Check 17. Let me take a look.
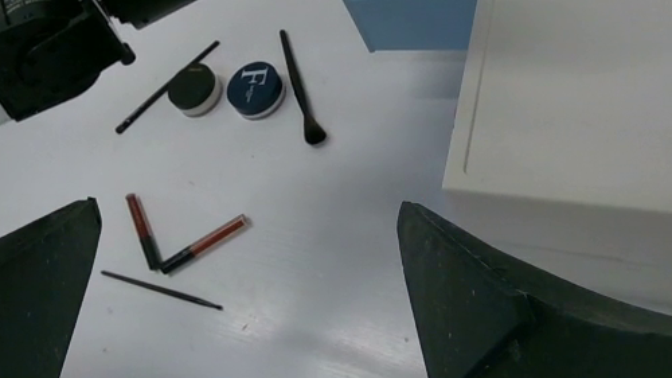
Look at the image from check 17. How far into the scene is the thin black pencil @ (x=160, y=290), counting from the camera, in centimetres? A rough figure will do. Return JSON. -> {"answer_cm": 54}
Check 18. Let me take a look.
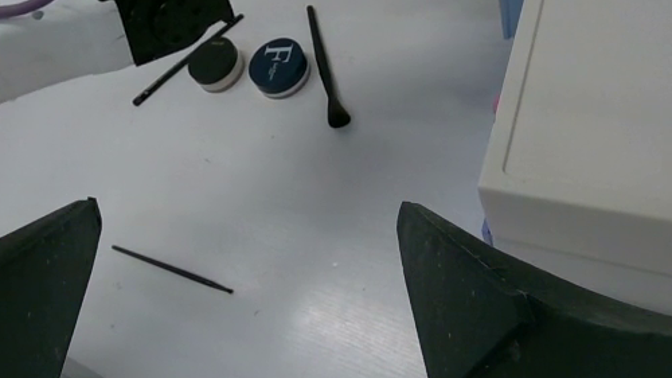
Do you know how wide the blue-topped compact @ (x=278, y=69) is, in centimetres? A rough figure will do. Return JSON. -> {"answer_cm": 6}
